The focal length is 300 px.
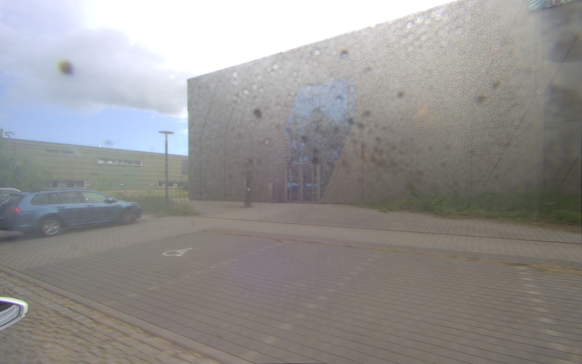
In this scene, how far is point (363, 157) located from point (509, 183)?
23.1 feet

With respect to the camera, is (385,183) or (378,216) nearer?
(378,216)

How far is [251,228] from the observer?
10.3m

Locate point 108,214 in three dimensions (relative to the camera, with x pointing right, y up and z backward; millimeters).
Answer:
(-6938, -977, -11275)

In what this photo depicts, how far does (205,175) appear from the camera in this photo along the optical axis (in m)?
24.4

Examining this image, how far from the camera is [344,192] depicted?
17942mm

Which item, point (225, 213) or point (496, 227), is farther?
point (225, 213)

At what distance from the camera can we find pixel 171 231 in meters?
10.0

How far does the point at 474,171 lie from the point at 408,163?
3083 millimetres

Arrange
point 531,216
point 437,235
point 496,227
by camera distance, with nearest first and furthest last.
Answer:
point 437,235 < point 496,227 < point 531,216

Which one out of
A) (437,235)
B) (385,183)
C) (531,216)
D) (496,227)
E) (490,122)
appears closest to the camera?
(437,235)

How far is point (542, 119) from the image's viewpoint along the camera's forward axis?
13.0 meters

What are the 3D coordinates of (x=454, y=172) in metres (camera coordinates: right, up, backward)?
(8.17, 0.71, -14.87)

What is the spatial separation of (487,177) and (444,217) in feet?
14.9

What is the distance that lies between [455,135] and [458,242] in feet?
30.2

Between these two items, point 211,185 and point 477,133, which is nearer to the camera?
point 477,133

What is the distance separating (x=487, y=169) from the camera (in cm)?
1415

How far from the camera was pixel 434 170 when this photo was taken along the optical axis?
15351 mm

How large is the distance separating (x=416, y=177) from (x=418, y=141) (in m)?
1.86

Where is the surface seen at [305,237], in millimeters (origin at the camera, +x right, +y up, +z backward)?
(414, -1367, -8537)

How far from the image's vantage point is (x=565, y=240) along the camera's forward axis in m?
7.44

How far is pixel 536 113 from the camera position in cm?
1316

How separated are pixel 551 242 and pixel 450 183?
800 cm
